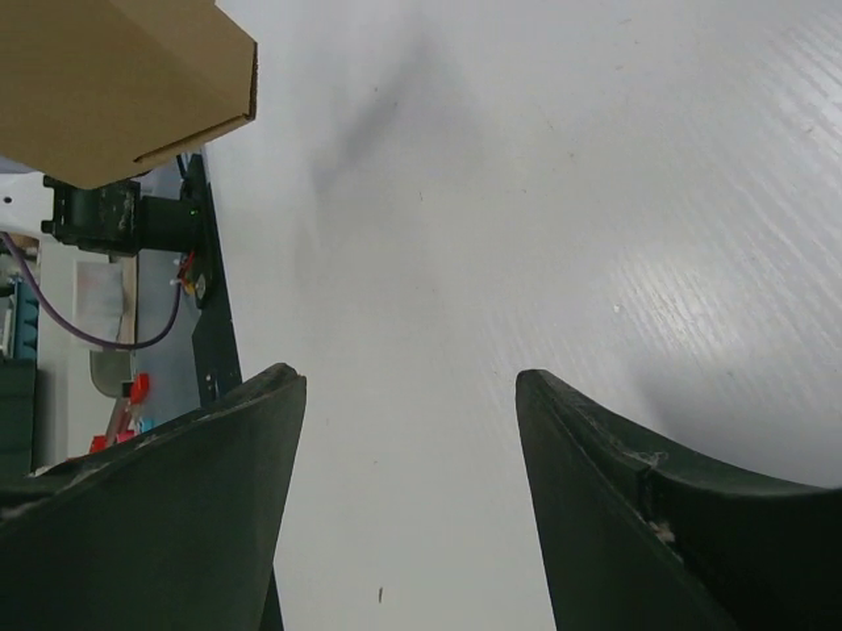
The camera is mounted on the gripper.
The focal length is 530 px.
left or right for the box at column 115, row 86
left
